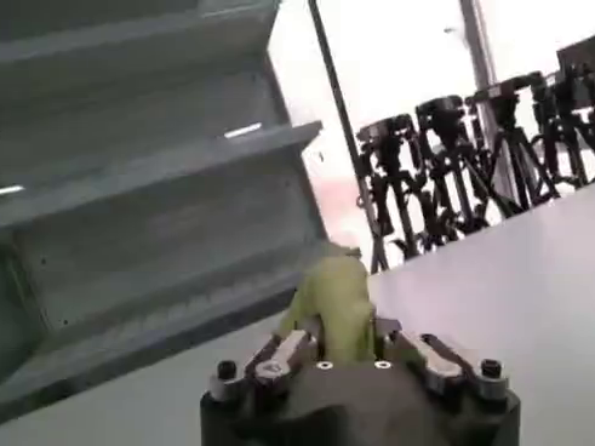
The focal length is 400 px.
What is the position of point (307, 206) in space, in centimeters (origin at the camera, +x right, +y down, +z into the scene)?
(3.7, -5.8, 143.9)

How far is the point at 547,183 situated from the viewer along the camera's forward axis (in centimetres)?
141.0

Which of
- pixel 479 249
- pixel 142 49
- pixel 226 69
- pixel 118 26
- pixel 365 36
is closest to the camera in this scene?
pixel 479 249

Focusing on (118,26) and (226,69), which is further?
(226,69)

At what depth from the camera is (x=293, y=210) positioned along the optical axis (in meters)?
1.423

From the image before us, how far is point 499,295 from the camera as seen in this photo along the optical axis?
43.2cm

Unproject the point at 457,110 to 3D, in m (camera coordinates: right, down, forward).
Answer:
(0.565, -0.396, 1.381)

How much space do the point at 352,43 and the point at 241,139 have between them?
94.4cm

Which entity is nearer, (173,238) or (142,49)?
(142,49)

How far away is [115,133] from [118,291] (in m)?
0.499

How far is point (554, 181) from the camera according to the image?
54.60 inches

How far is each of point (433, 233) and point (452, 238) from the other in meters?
0.142

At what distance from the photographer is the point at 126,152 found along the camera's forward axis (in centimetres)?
131.8

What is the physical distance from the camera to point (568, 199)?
717mm

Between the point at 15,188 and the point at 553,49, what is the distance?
2.437 metres

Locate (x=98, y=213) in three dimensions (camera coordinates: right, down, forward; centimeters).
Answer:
(-61.3, -2.8, 127.3)

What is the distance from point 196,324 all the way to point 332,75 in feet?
2.272

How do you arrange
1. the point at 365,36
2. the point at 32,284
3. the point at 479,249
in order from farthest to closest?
the point at 365,36
the point at 32,284
the point at 479,249

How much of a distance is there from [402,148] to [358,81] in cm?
53.9

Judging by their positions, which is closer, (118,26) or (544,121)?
(118,26)

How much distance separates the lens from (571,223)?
58.8 cm

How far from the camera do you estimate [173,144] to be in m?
1.356

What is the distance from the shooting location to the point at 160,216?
1.316 meters
